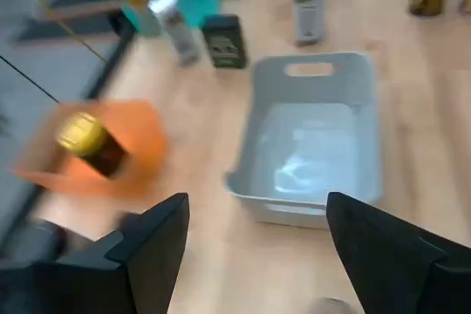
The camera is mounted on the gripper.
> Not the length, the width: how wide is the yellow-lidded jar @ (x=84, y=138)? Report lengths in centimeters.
about 4.3 centimeters
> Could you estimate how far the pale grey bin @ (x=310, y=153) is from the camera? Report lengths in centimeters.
about 35.6 centimeters
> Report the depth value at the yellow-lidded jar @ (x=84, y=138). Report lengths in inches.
about 12.1 inches
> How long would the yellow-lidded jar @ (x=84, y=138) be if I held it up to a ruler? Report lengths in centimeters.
about 7.6 centimeters
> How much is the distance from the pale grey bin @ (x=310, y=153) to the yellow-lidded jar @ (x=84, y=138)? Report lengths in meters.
about 0.267 meters
